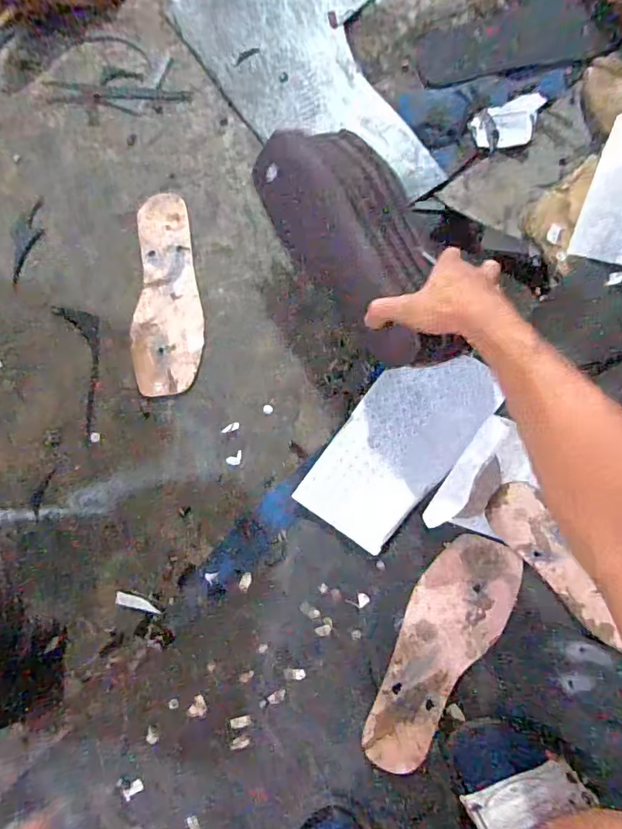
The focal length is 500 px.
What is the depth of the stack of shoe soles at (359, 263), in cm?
53.3
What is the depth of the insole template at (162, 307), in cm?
62.3
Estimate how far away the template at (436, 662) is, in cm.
53.4
